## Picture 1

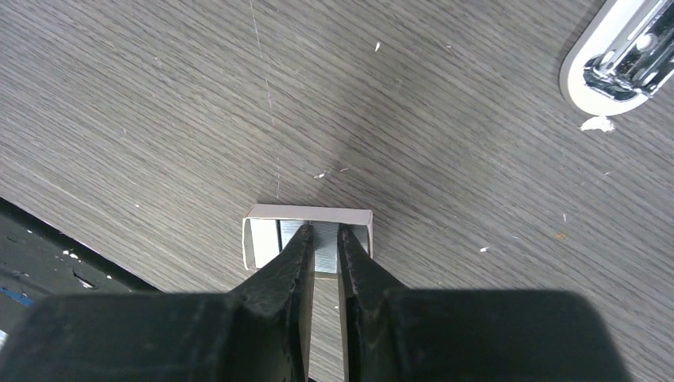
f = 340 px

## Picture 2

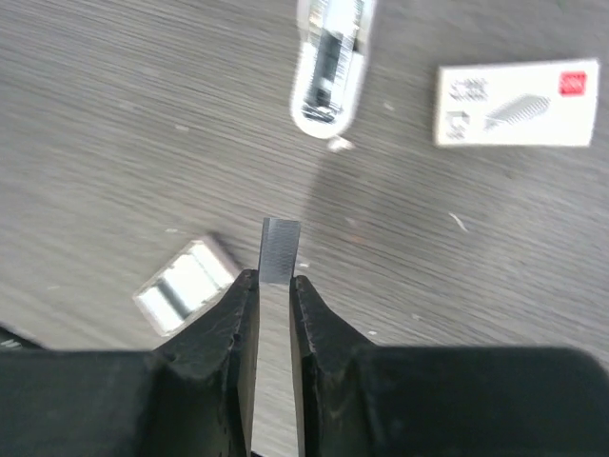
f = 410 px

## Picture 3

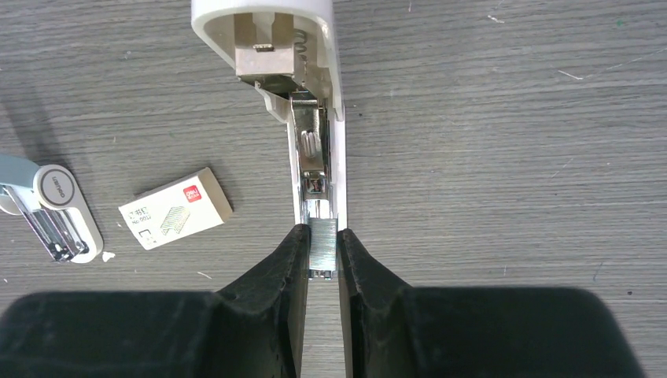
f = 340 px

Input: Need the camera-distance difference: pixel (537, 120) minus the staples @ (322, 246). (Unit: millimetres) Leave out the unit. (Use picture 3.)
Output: 27
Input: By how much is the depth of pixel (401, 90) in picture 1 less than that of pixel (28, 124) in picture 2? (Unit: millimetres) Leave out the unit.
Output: 105
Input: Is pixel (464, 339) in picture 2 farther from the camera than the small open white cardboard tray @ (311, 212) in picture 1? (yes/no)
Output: Yes
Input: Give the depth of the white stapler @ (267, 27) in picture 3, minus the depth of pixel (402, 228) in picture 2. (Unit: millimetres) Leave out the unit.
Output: -130
